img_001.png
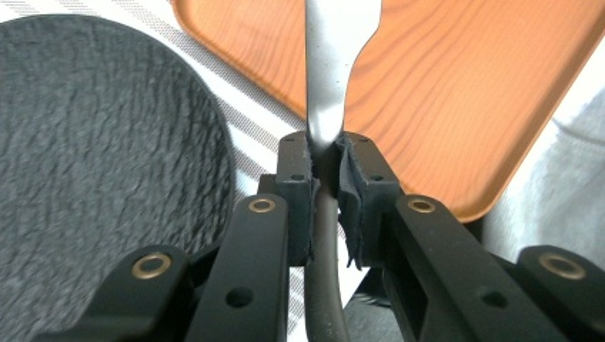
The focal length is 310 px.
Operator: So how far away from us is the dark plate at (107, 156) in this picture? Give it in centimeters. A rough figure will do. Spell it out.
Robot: Twenty centimetres
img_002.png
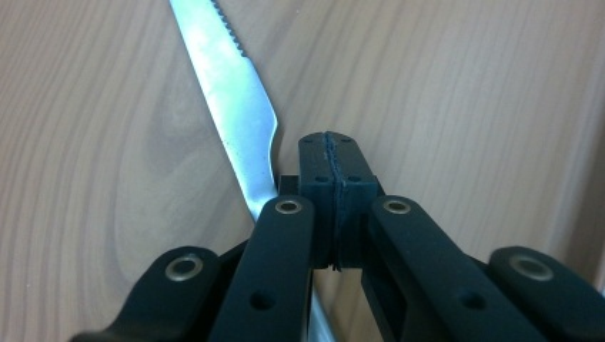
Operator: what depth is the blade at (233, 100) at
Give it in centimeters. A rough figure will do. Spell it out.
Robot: Twelve centimetres
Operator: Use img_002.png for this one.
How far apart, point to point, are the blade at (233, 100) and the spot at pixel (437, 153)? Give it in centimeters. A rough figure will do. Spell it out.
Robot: Eight centimetres
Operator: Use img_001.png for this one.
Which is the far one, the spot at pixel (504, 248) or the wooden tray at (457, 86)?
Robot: The spot at pixel (504, 248)
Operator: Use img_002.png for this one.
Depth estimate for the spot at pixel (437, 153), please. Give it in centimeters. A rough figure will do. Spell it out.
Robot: Eleven centimetres
